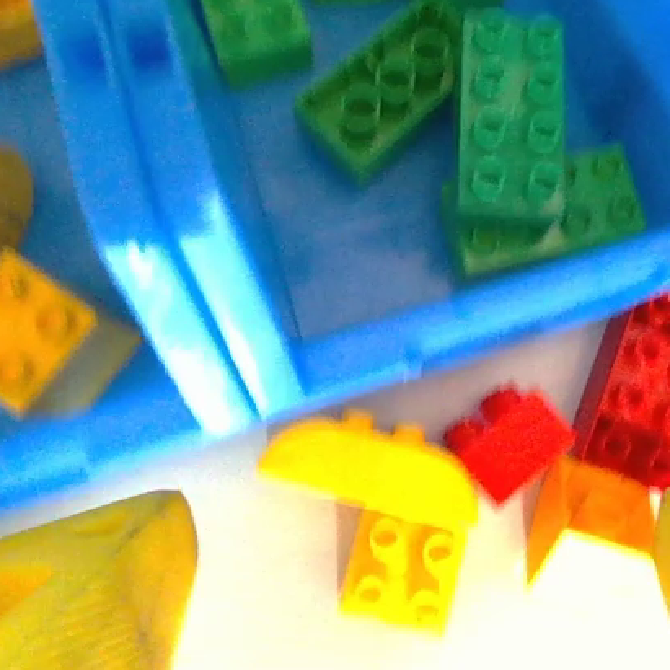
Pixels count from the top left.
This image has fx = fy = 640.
Question: Were the yellow lego at column 18, row 338 swapped with the red lego at column 515, row 436, would the yellow lego at column 18, row 338 move toward the right side of the frame?
Answer: yes

Question: If you cut the photo in half but wanted to keep the yellow lego at column 18, row 338, which half would you keep, right or left?
Answer: left

Question: After a quarter turn to the right, which edge would the red lego at column 515, row 436 be closer to, the bottom or top?
Answer: bottom

